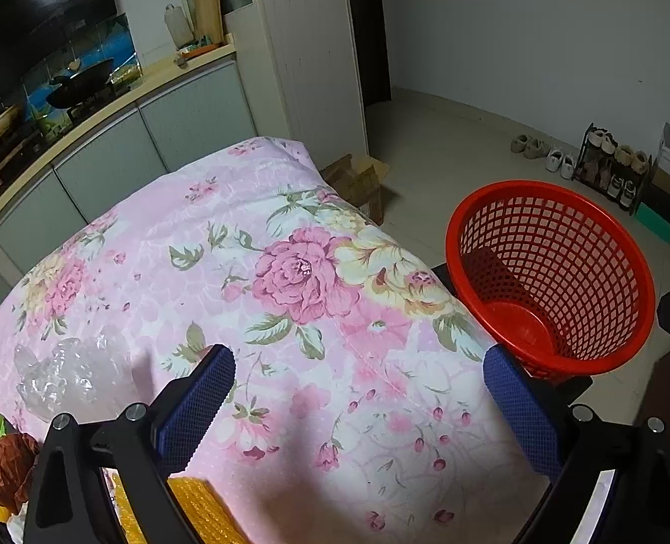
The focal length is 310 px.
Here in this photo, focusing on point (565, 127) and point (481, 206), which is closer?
point (481, 206)

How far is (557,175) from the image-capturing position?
125.9 centimetres

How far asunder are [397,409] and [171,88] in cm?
110.5

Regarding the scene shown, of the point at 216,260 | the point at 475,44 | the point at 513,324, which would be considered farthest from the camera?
the point at 475,44

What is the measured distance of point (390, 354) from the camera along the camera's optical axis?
6.42 inches

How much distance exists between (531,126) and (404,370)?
1979 millimetres

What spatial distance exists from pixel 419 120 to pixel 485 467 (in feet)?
6.823

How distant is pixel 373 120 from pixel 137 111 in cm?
153.9

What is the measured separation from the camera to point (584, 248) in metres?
0.249

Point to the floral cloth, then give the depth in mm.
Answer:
(307,472), 132 mm

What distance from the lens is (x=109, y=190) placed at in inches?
33.02

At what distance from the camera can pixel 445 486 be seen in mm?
114

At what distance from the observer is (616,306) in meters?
0.203

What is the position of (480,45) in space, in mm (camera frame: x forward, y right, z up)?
(1340, 853, 1368)

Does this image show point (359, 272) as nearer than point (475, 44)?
Yes

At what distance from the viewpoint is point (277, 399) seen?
16.0 centimetres

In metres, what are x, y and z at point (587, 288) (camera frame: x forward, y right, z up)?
(0.257, 0.277, -0.021)

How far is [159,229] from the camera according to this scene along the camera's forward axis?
28.1 centimetres

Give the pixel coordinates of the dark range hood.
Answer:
(47, 1)
